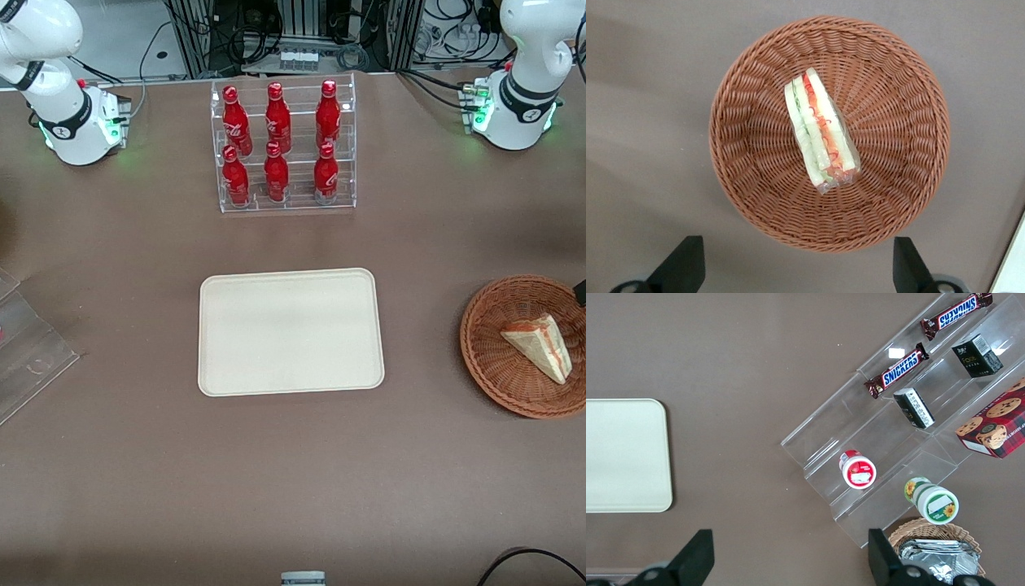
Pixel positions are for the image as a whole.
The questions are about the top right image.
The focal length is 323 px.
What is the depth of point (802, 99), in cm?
37.1
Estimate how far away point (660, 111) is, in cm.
44.7
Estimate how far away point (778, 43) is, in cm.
37.5
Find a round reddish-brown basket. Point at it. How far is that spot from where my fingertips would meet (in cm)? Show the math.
Where the fingertips would meet: at (801, 241), depth ≈ 16.3 cm
Round reddish-brown basket: at (756, 201), depth ≈ 42.6 cm
Forward = object depth − fingertip depth = 42.6 − 16.3 = 26.3 cm
Right of the fingertips ≈ -7.8 cm
Down from the fingertips ≈ 3.0 cm
Straight-line distance = √(forward² + right² + down²) = √(26.3² + (-7.8)² + 3.0²) = 27.6 cm
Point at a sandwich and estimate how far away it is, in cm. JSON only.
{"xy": [821, 132], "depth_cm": 33.7}
